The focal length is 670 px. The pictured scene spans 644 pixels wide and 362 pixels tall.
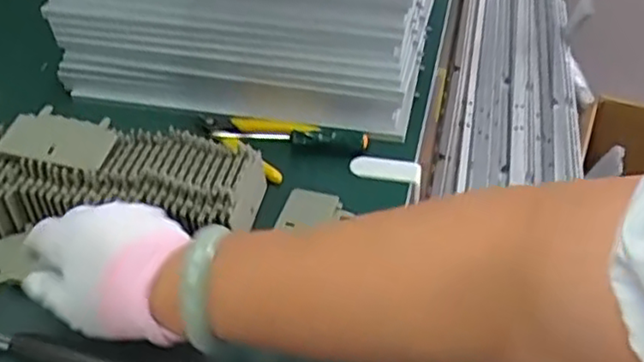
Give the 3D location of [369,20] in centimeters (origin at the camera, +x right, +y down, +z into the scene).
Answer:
(4.1, -13.7, 57.1)

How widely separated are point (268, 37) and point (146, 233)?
258 mm

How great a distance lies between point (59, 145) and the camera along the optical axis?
534 millimetres

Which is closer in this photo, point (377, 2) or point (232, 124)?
point (377, 2)

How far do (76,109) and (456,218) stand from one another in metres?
0.482

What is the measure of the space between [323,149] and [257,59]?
105mm

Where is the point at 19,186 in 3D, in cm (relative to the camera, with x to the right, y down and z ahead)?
(-23.5, 0.4, 52.6)

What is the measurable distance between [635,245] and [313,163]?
38.7cm

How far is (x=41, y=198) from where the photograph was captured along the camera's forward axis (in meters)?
0.524

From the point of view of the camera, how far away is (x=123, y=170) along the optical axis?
524 mm

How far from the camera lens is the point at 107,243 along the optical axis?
401mm

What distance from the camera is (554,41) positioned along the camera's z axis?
3.356 feet

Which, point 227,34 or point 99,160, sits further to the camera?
point 227,34

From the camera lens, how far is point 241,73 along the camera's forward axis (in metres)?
0.634

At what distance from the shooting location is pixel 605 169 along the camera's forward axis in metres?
0.740

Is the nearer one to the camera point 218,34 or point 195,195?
point 195,195

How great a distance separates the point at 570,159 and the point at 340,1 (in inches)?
16.90

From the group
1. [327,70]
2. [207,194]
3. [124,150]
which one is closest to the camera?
[207,194]

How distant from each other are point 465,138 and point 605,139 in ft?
0.936

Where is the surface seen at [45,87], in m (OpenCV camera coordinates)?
(-0.279, -0.094, 0.686)

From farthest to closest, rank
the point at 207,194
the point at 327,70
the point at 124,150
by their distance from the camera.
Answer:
the point at 327,70, the point at 124,150, the point at 207,194

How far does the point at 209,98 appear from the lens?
660 mm

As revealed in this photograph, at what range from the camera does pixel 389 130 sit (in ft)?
2.051
